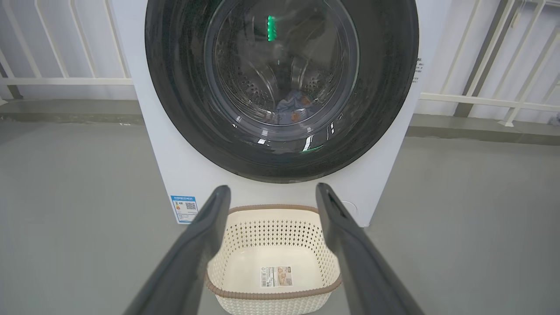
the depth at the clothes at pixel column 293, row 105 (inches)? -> Approx. 18.3 in
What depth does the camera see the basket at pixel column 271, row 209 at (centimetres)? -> Approx. 55.0 cm
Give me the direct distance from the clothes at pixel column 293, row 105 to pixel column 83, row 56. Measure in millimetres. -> Approx. 1173 mm
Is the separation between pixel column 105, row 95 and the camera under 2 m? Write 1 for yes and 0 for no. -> 1
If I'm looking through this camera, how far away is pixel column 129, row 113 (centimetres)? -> Approx. 106.4 cm
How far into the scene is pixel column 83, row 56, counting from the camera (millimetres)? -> Approx. 992 mm
